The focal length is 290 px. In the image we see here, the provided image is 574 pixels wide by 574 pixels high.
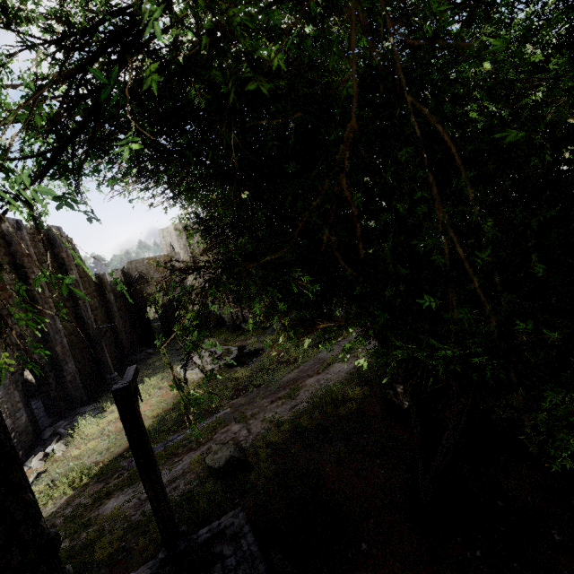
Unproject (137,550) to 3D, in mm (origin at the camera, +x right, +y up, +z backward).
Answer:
(-4130, -7280, -7938)

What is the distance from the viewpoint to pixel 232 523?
24.2 ft

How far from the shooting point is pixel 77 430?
15.1 meters

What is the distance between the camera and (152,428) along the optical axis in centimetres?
1377

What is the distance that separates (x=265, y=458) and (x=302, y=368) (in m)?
6.29

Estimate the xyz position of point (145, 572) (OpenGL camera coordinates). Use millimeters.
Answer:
(-3245, -6563, -6594)

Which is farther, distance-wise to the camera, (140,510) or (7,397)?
(7,397)

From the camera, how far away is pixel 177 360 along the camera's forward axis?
23641mm

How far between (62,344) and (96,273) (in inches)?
411

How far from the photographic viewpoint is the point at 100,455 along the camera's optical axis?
42.3ft

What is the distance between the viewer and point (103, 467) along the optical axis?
11.8 m

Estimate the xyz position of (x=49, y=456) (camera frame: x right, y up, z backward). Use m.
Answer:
(-11.22, -8.04, -13.57)

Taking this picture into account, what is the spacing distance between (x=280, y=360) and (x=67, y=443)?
1154 cm

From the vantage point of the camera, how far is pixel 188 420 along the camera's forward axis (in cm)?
1394

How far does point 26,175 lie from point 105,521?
12163 mm

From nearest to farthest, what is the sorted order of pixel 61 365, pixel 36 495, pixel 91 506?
pixel 91 506 → pixel 36 495 → pixel 61 365

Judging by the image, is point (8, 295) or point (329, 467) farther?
point (8, 295)

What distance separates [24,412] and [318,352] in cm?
1566

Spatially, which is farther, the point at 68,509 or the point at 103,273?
the point at 103,273

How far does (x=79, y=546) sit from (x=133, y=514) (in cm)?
148

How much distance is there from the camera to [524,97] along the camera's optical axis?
7.81 ft

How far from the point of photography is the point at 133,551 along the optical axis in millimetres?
8102

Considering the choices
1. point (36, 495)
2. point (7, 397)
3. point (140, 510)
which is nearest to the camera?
point (140, 510)
